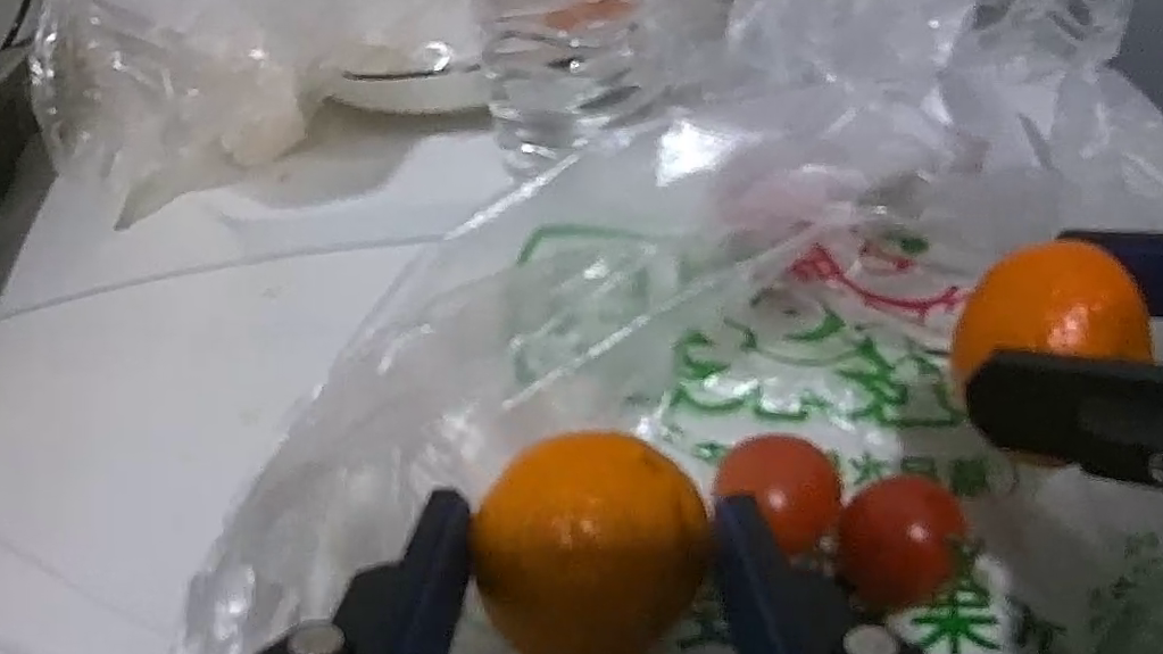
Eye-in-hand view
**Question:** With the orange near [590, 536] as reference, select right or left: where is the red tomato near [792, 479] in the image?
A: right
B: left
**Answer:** A

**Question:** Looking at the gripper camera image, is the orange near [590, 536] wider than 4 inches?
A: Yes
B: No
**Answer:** B

